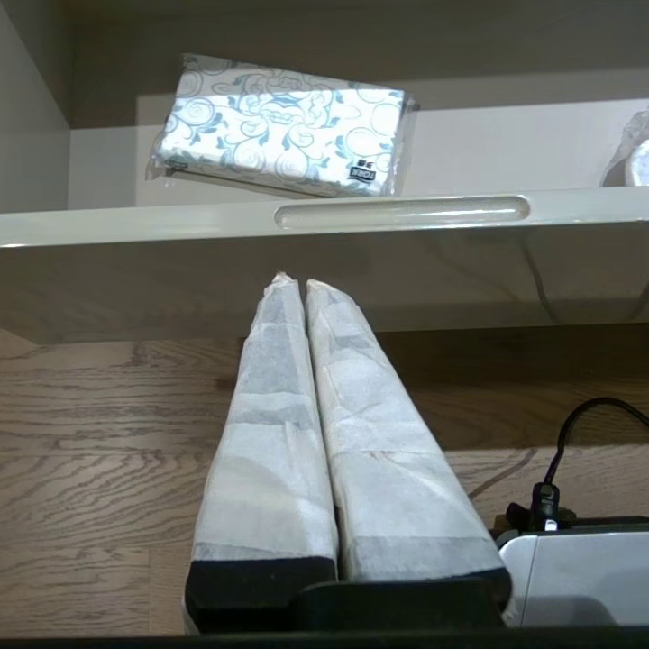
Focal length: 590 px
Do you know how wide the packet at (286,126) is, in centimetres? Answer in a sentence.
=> The packet at (286,126) is approximately 10.4 cm in width.
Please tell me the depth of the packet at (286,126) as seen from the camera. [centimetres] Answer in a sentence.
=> The packet at (286,126) appears at a camera distance of 49.2 cm.
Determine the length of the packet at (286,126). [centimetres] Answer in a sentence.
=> A ruler laid along the packet at (286,126) would read about 19.8 cm.
